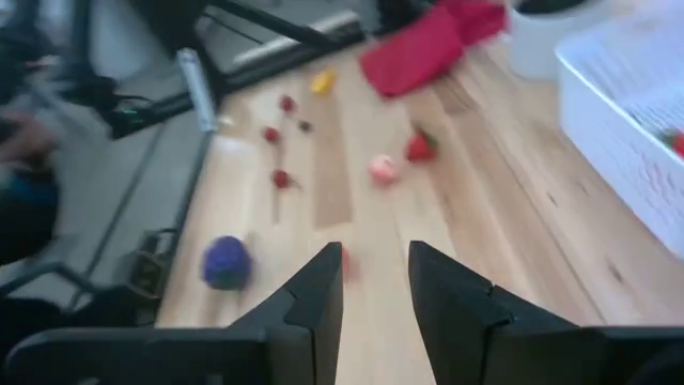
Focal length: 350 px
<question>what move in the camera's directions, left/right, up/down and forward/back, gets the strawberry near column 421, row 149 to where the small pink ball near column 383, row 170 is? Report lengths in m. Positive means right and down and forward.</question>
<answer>(-0.043, 0.024, -0.006)</answer>
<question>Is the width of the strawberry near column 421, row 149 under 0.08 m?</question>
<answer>yep</answer>
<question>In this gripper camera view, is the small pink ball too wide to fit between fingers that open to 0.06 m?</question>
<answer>nope</answer>
